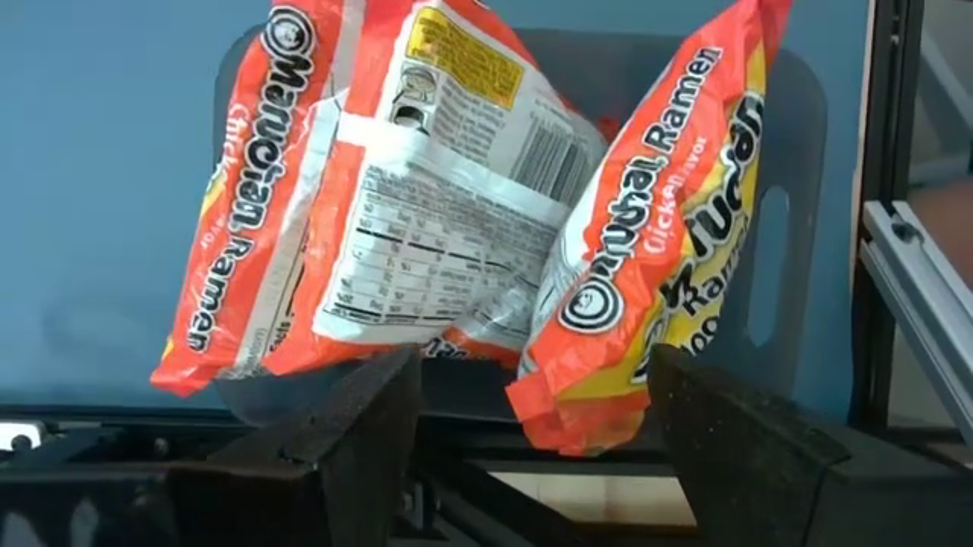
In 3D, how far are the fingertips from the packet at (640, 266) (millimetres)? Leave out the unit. 34
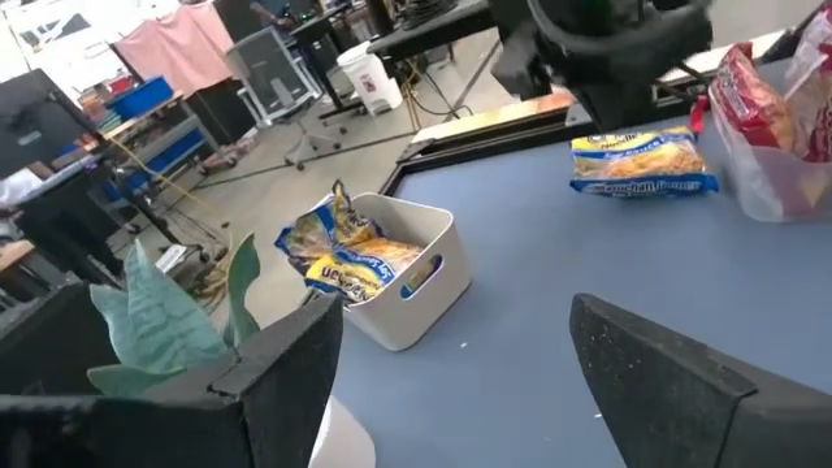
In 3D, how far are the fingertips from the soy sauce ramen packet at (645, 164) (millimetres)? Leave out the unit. 389
